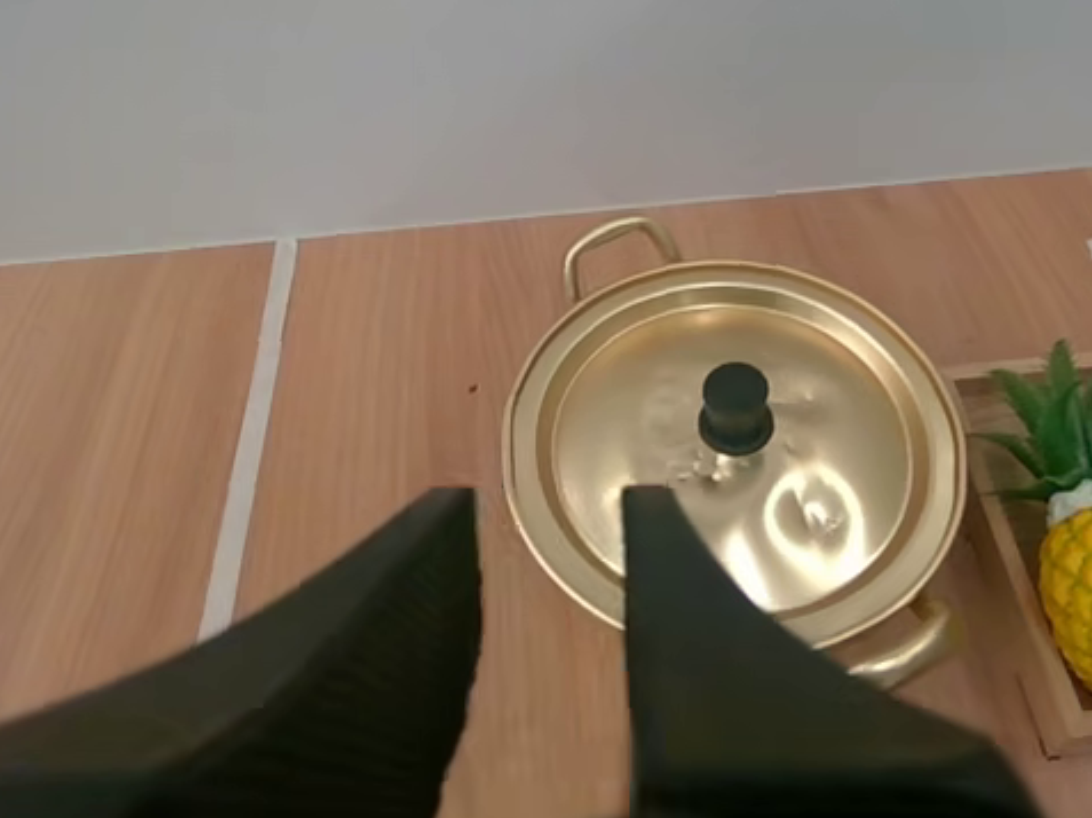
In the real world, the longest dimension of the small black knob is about three centimetres.
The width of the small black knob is two centimetres.
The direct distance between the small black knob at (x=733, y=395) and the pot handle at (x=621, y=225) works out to ten centimetres.
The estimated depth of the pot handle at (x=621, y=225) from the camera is thirty-eight centimetres.
